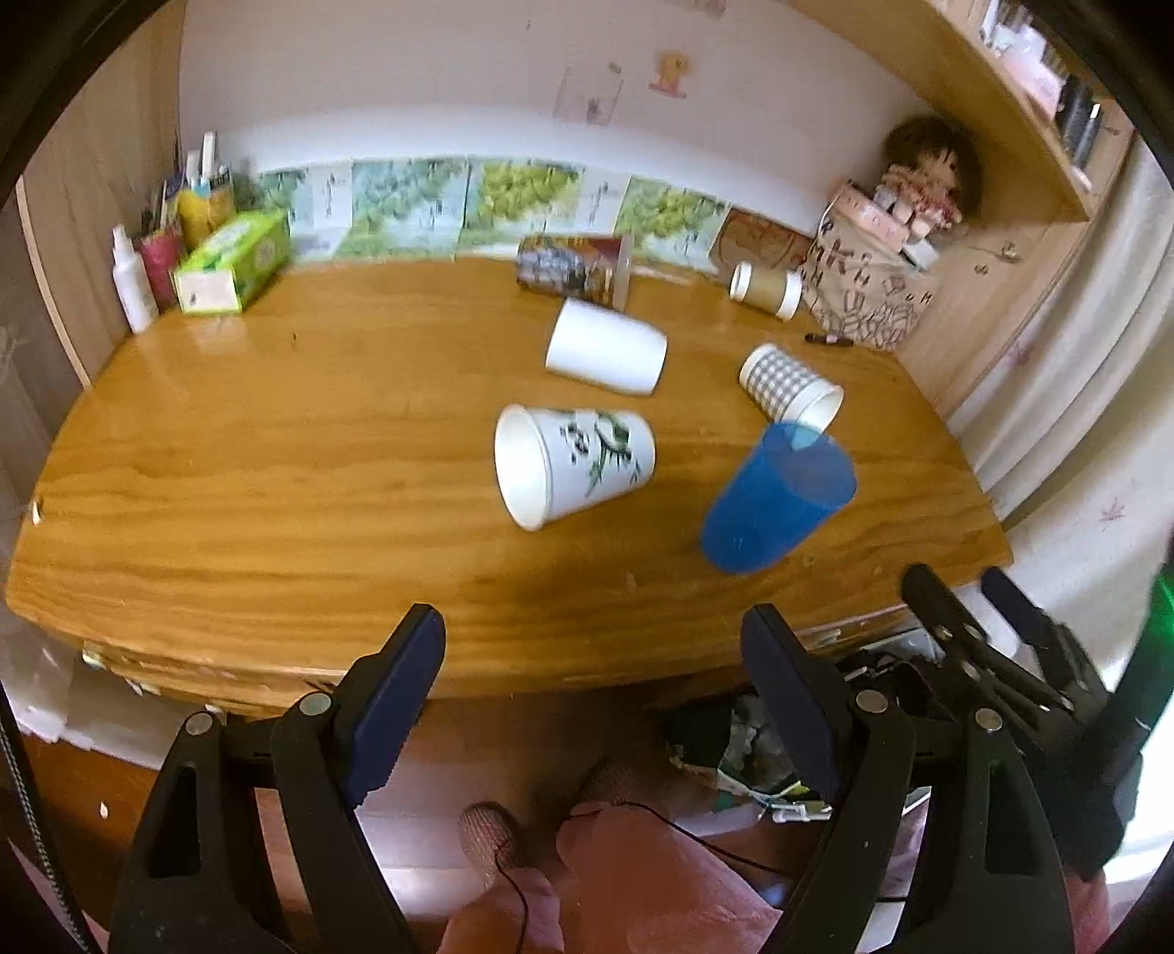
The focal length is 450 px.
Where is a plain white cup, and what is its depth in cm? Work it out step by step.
Location: (605, 348)
Edges: (552, 332), (664, 365)
Size in pixels = √((664 − 552)² + (365 − 332)²) = 117 px
Actual size ≈ 9.0 cm
Distance = focal length × actual size ÷ size in pixels = 450 × 9.0 ÷ 117 = 34.6 cm
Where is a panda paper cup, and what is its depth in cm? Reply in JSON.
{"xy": [572, 462], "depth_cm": 24.5}
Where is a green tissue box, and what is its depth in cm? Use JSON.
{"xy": [231, 264], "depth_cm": 29.0}
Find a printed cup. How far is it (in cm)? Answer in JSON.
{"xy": [572, 268], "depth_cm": 39.5}
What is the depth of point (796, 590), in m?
0.303
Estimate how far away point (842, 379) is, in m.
0.505
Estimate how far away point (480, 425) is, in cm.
32.0
